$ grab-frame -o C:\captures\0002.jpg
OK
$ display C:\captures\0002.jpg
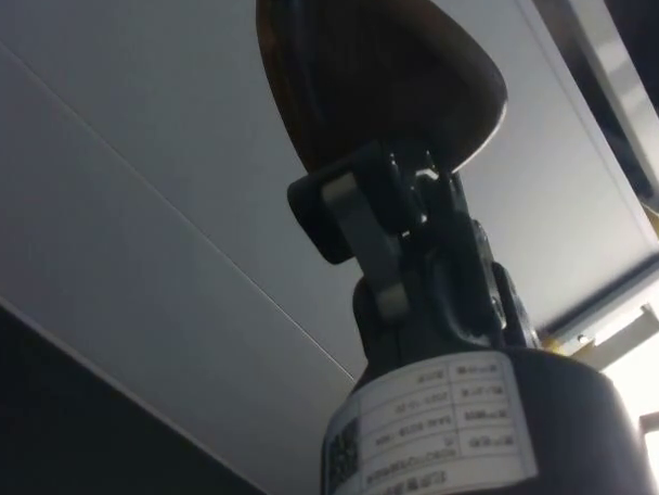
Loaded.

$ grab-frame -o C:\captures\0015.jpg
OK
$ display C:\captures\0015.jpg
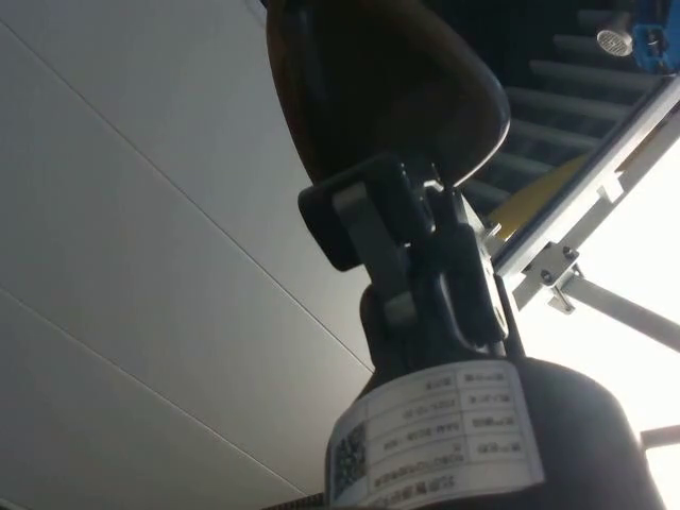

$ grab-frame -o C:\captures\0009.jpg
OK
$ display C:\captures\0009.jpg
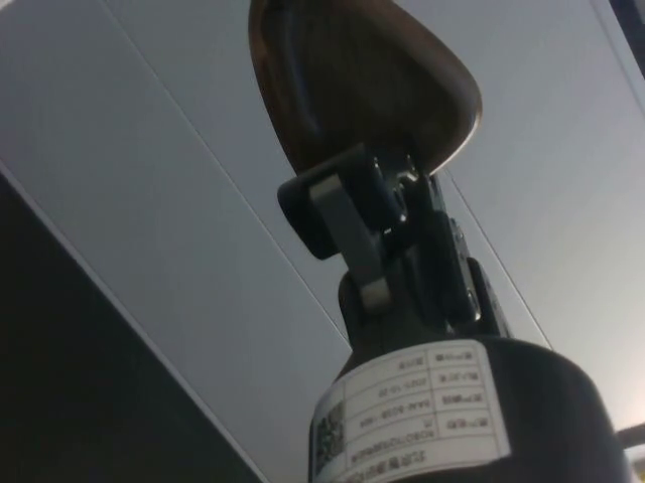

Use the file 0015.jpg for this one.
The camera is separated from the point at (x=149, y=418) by 1.70 meters.
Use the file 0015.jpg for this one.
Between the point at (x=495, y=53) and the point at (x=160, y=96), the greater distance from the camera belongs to the point at (x=495, y=53).
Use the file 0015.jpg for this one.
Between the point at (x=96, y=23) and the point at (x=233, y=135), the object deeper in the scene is the point at (x=233, y=135).
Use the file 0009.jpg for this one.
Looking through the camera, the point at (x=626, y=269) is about 1.37 meters away.
